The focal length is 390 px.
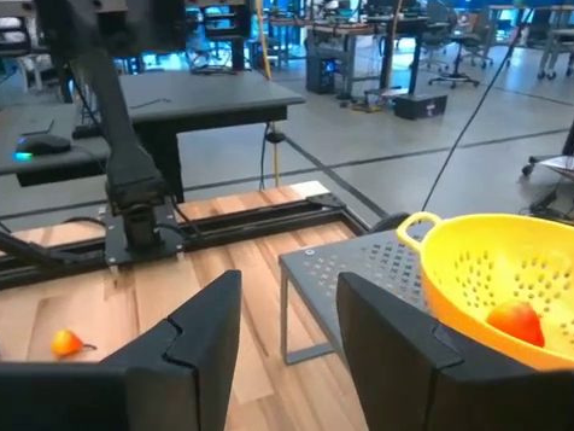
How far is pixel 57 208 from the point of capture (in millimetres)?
2671

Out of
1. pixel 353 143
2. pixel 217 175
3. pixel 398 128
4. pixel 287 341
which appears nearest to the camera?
pixel 287 341

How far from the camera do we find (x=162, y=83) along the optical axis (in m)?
1.19

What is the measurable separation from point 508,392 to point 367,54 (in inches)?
227.26

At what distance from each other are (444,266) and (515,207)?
2.72 meters

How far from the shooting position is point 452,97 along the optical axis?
17.110ft

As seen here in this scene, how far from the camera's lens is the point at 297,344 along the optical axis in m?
0.49

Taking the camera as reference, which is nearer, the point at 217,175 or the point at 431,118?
the point at 217,175

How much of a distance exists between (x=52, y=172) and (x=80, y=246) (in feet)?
1.11

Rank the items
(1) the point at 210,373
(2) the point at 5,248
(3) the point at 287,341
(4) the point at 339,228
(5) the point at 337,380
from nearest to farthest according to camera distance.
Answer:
(1) the point at 210,373 < (5) the point at 337,380 < (3) the point at 287,341 < (2) the point at 5,248 < (4) the point at 339,228

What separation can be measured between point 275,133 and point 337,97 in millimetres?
4208

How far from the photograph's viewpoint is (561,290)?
12.26 inches

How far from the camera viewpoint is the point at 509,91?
543.2 centimetres

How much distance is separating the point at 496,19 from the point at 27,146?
6.31 m

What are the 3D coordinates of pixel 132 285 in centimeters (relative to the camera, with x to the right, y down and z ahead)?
(-23.9, 10.8, 58.7)

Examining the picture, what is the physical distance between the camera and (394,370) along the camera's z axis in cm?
7.3

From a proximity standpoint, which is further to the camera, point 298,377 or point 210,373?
point 298,377

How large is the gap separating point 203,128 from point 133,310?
1.849 feet

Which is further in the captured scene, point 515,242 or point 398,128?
point 398,128

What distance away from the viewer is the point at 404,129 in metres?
4.09

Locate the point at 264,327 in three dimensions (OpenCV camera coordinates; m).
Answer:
(-0.030, 0.148, 0.516)

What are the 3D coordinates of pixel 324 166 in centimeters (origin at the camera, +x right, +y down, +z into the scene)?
(30.6, -40.8, 327.4)

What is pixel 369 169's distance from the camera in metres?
3.22
